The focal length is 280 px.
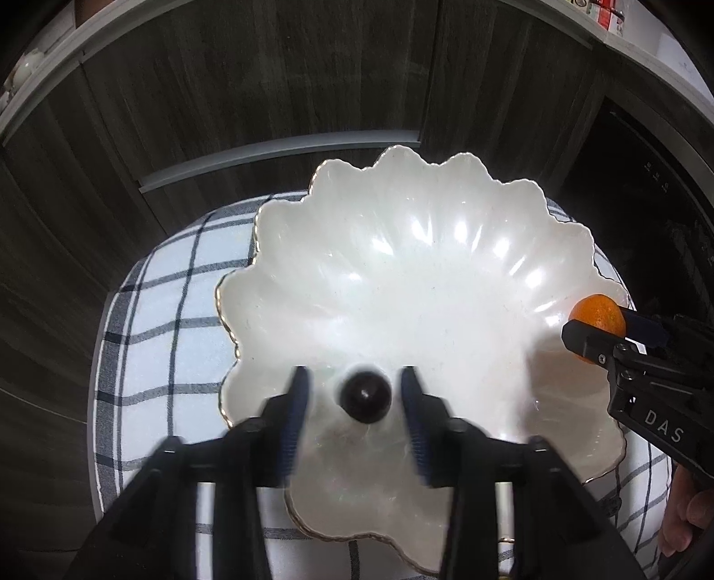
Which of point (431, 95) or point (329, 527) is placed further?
point (431, 95)

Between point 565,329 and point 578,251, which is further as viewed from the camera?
point 578,251

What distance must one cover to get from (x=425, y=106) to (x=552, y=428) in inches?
19.68

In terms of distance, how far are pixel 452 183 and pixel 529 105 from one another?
42.6cm

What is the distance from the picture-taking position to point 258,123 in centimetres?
39.0

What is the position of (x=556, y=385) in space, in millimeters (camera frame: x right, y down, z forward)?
(153, 70, 161)

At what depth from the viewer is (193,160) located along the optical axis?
0.416m

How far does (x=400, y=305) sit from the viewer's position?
204mm

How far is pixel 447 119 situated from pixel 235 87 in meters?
0.375

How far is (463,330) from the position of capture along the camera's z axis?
0.193 m

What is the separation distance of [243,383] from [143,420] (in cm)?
12.4

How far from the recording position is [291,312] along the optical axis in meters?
0.174

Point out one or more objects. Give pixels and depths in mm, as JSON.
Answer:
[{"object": "checked cloth", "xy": [163, 312], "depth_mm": 196}, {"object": "smooth dark plum", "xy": [365, 397], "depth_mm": 102}, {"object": "glossy white bowl", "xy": [425, 285], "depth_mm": 213}]

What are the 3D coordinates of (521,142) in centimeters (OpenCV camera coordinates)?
(36.1, -33.1, 46.6)

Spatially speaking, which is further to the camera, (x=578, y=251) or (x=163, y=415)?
(x=578, y=251)

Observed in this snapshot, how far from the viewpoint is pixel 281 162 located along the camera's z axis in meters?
0.465

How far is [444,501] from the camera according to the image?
0.118 metres

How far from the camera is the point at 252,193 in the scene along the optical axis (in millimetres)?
511
